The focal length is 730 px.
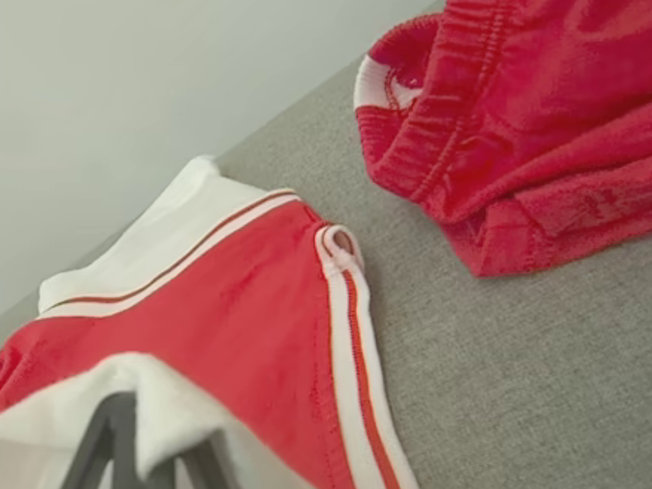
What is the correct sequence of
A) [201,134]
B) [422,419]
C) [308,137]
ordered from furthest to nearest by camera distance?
[201,134]
[308,137]
[422,419]

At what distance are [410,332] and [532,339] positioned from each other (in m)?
0.04

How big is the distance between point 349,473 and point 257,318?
0.281ft

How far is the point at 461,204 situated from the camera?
230mm

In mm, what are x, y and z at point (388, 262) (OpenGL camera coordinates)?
(19, -6, -253)

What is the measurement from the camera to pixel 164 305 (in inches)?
11.33

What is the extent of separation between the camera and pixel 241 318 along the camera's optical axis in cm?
26.1

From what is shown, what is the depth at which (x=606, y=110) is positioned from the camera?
212 millimetres

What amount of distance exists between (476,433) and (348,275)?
70 millimetres

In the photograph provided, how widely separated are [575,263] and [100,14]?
399 mm

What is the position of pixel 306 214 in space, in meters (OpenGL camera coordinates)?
(-0.008, 0.011, -0.282)

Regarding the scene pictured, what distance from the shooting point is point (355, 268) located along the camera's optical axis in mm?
231

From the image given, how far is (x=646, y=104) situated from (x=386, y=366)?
0.296 feet

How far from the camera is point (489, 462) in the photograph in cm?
17.6

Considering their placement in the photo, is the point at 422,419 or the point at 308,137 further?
the point at 308,137

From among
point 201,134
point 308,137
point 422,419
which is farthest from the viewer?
point 201,134

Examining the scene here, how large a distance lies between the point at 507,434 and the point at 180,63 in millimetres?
410

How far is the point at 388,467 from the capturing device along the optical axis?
0.18 metres

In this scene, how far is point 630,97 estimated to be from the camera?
20.9cm

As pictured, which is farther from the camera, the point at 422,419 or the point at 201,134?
the point at 201,134

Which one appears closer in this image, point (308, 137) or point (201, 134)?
point (308, 137)

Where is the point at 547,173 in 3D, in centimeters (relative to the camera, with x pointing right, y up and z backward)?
(5.6, 1.7, -21.4)

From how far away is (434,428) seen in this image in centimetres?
19.1
